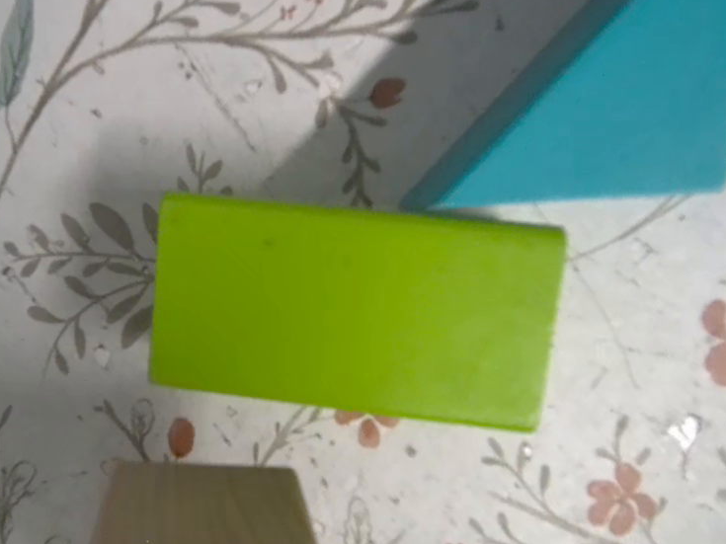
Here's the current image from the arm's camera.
Can you tell me which is farther away, the point at x=495, y=258 or the point at x=204, y=440?
the point at x=204, y=440
